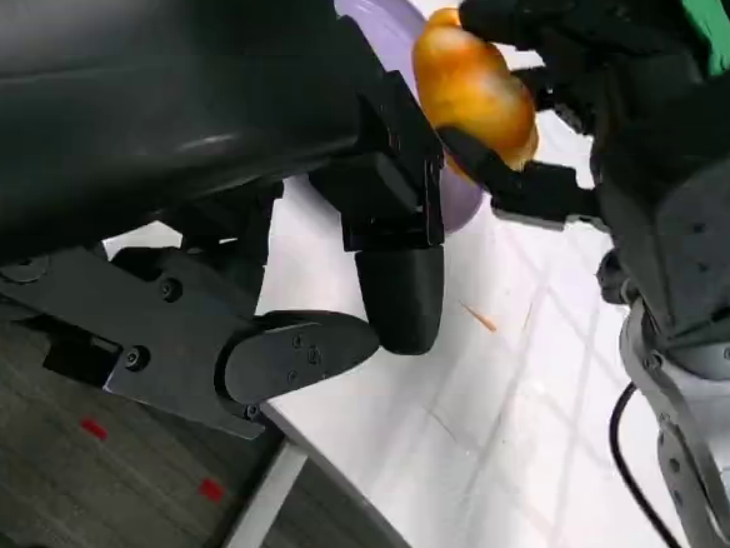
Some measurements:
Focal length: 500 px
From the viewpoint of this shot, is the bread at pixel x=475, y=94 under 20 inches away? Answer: Yep
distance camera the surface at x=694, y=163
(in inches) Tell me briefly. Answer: Roughly 4.4 inches from the viewpoint.
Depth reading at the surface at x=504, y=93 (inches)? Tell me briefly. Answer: Around 8.6 inches.
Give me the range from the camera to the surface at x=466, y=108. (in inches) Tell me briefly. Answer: Maybe 8.6 inches.
